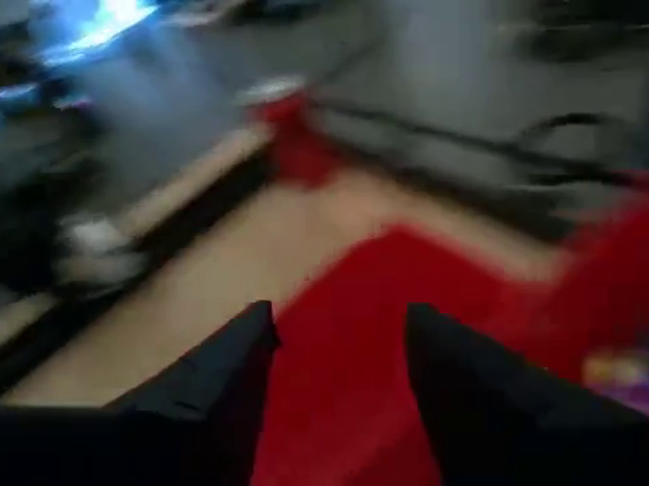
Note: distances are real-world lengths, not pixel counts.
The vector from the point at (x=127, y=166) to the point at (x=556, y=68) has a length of 2.50 m.
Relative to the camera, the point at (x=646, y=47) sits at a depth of 1.79 m.
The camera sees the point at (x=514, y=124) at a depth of 1.75 m.
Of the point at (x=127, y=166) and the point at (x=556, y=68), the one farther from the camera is the point at (x=127, y=166).
